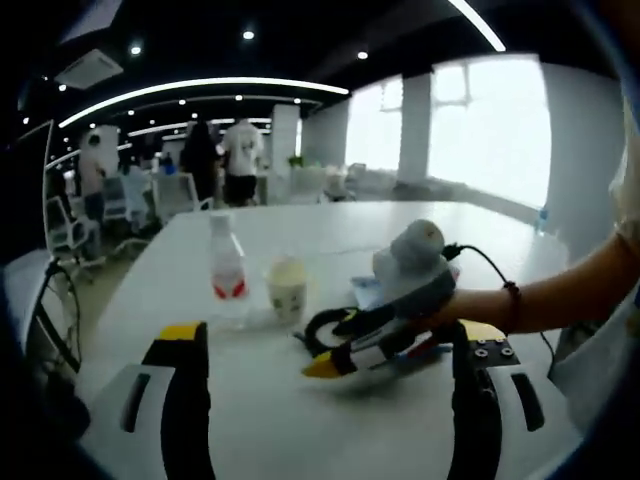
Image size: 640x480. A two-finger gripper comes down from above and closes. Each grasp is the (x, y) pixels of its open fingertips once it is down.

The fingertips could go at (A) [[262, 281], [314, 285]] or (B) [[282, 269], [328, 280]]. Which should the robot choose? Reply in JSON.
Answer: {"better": "A", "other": "slips"}

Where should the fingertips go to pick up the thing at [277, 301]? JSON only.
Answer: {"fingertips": [[260, 289], [312, 286]]}

